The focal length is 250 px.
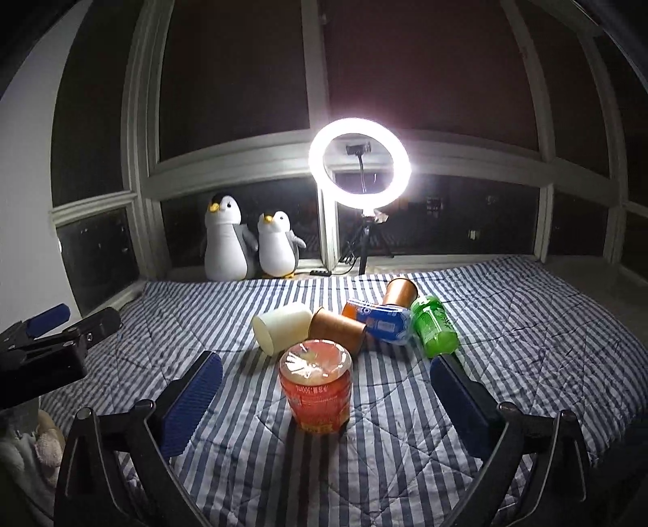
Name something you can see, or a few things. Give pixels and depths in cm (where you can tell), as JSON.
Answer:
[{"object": "blue-and-white striped quilt", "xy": [527, 324], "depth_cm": 40.7}, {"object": "lit ring light", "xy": [359, 167]}, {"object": "cream cup", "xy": [282, 326], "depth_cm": 41.5}, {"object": "brown paper cup", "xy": [338, 330], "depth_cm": 40.4}, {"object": "orange-red cup", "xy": [316, 389], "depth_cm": 24.1}, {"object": "dark bay window", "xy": [243, 81]}]

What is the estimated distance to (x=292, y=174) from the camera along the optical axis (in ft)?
2.432

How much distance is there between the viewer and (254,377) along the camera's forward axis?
14.85 inches

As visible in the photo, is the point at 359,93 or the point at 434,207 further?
the point at 434,207

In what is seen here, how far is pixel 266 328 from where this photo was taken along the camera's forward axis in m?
0.400

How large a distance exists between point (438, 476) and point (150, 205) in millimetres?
1137

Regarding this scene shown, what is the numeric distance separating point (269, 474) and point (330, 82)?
37.62 inches

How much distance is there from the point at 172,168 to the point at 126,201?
23.2 cm

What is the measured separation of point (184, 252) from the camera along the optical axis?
36.00 inches

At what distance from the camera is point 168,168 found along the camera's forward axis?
719mm

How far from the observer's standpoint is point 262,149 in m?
0.687

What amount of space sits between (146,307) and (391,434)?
2.411ft

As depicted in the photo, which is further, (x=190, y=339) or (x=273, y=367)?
(x=190, y=339)

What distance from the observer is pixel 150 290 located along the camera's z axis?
72.5 cm

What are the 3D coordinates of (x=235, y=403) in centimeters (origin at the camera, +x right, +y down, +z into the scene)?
(-13.2, 18.1, 32.2)

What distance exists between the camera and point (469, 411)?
71mm

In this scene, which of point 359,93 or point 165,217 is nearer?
point 359,93

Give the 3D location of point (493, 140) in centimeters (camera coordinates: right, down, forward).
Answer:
(60.3, -50.7, 64.3)
